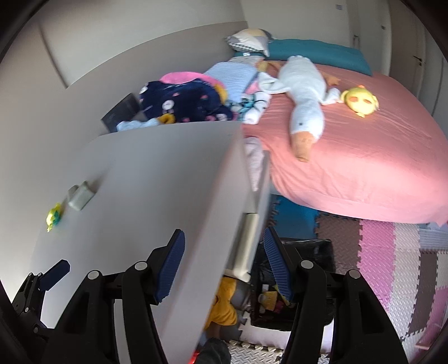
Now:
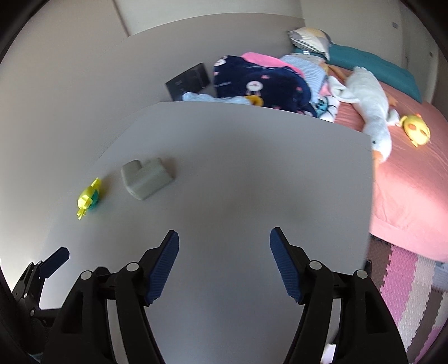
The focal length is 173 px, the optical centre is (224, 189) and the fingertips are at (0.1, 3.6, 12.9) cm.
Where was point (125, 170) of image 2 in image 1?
[69, 193]
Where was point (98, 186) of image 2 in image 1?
[59, 208]
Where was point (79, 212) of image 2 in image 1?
[48, 228]
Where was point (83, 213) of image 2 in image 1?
[50, 227]
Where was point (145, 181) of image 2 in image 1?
[77, 197]
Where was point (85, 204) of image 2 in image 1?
[50, 220]
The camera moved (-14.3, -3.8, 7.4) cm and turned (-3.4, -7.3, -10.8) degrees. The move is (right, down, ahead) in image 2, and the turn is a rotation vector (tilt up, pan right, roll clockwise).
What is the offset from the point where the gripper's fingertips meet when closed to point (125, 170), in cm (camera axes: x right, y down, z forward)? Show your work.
In image 1: (69, 193)
Lens distortion: too large to triangulate
Depth by eye ~ 20.6 cm
Right of the camera ~ -13.4 cm
Down from the camera ~ -2.5 cm
From the fingertips = (right, down, depth) - fingertips = (-13.4, -2.5, 20.6) - (0.1, 3.6, 12.9) = (-13.5, -6.1, 7.7) cm
If I closed now, would that point be between the fingertips? no
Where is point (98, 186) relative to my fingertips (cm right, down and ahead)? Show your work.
In image 1: (59, 208)
Lens distortion: too large to triangulate
Depth by eye ~ 23.5 cm
Right of the camera ~ -21.3 cm
Down from the camera ~ -0.4 cm
From the fingertips = (right, down, depth) - fingertips = (-21.3, -0.4, 23.5) - (0.1, 3.6, 12.9) = (-21.4, -4.0, 10.6) cm
If I closed now, would that point be between the fingertips? no
